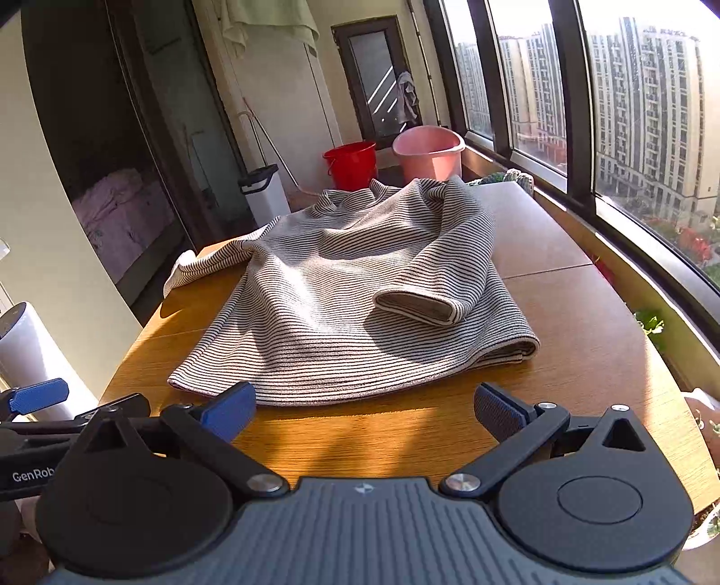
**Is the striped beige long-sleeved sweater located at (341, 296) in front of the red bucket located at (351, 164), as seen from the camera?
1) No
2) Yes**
2

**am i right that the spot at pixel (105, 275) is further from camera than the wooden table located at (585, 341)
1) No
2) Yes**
2

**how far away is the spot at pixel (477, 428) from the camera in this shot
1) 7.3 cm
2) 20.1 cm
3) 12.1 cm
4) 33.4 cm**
2

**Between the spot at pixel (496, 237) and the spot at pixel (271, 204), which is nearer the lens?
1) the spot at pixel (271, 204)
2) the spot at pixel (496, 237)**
2

